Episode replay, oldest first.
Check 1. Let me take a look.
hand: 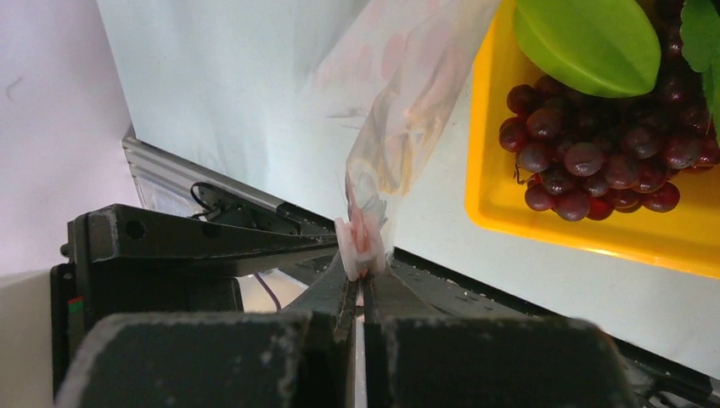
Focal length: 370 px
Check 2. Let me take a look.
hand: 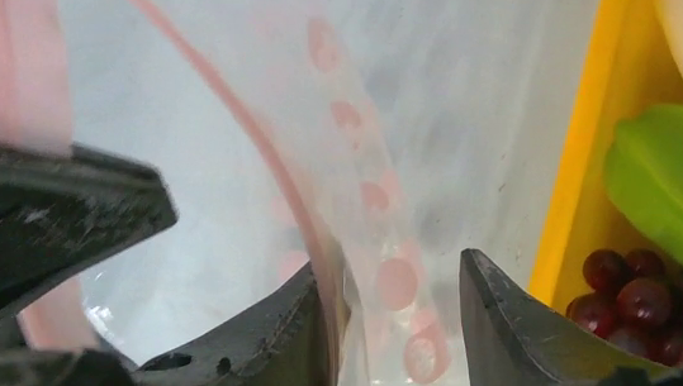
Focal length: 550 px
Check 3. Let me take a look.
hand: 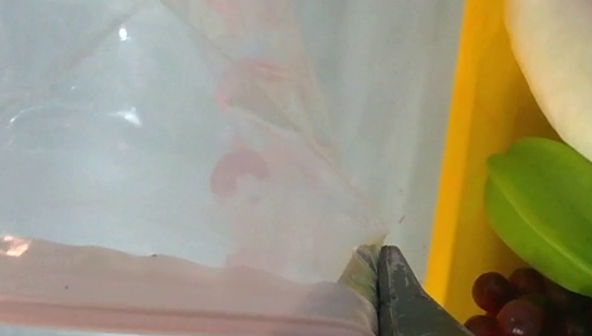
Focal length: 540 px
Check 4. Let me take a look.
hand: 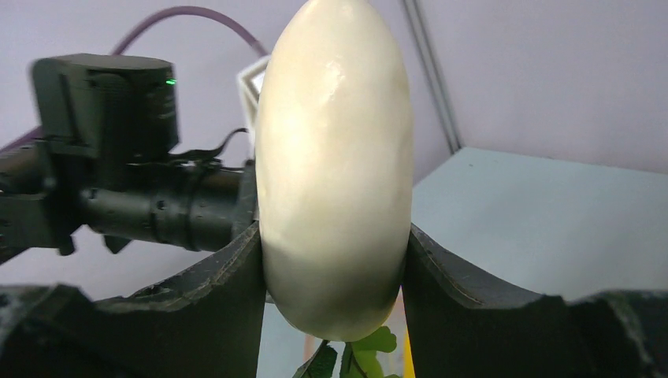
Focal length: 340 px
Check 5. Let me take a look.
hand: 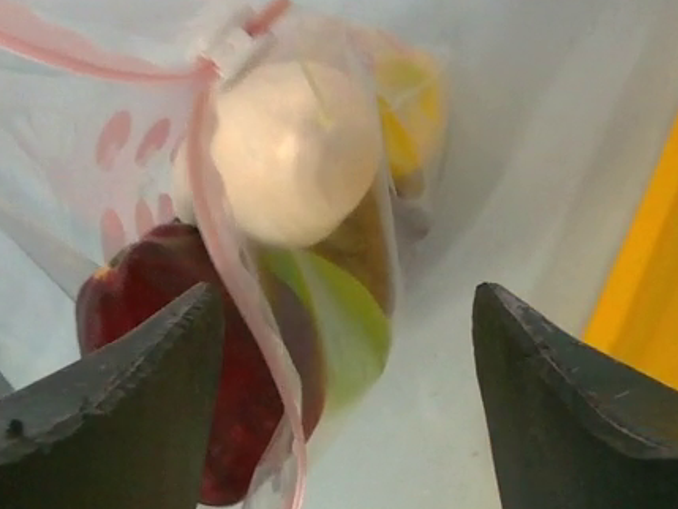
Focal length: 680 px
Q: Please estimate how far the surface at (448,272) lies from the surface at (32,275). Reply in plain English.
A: Approximately 0.306m.
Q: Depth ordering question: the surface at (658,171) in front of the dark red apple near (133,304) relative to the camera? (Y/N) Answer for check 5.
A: N
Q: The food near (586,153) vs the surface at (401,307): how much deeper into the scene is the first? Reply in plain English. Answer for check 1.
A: 0.135m farther.
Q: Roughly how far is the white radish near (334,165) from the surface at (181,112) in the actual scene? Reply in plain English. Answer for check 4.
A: Roughly 0.567m.
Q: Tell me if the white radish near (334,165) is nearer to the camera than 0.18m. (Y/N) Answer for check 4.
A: Y
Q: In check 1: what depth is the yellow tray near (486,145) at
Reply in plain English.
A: The depth is 0.258m.
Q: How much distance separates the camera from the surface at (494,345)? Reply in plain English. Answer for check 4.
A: It's 0.058m away.
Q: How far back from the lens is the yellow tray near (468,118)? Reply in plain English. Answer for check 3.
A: About 0.256m from the camera.
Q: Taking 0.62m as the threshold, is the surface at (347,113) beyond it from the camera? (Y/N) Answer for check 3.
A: N
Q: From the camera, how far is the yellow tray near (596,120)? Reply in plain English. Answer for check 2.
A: It's 0.223m away.
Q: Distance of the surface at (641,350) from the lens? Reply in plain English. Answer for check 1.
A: That's 0.330m.
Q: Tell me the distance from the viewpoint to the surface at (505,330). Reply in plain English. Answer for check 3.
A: 0.233m or so.
